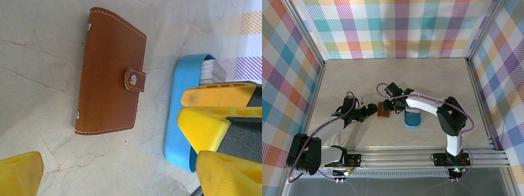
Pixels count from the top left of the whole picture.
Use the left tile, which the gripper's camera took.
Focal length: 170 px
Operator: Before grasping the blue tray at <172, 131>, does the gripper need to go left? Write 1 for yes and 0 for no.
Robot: 0
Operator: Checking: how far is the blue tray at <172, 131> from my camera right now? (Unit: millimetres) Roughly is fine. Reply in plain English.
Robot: Estimated at 266 mm.
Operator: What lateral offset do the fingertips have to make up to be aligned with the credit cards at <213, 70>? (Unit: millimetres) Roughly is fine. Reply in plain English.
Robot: 134 mm to the right, roughly.
